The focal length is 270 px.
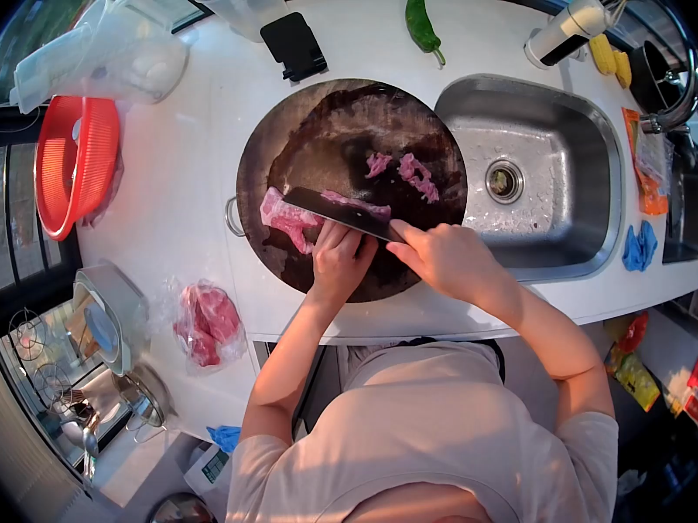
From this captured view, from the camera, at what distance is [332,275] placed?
0.336 metres

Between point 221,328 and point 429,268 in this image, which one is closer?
point 429,268

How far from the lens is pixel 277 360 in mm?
357

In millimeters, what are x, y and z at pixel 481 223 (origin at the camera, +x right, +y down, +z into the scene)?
(324, -93, 595)

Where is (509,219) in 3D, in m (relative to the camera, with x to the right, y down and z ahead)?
(0.405, -0.106, 0.583)

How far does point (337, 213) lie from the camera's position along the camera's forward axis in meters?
0.308

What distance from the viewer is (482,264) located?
0.245 m

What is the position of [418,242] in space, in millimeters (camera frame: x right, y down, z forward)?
(72, -20, 272)

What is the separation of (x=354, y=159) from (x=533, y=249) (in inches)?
21.63

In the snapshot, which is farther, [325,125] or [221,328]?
[221,328]

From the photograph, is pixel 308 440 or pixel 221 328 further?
pixel 221 328

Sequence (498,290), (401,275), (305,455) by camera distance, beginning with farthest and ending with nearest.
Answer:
(401,275), (498,290), (305,455)

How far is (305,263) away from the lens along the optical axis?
15.83 inches

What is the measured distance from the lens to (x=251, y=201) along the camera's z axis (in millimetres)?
387

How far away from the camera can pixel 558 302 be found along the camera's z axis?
1.366ft

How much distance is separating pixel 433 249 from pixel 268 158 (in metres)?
0.271

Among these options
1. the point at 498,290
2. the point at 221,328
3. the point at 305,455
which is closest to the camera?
the point at 305,455

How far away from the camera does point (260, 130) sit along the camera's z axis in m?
0.352

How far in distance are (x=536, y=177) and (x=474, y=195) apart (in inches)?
7.41

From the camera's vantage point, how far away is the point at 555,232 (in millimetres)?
557

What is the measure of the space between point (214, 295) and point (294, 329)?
0.196 metres

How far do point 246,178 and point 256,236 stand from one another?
0.305 ft

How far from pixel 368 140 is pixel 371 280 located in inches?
8.05
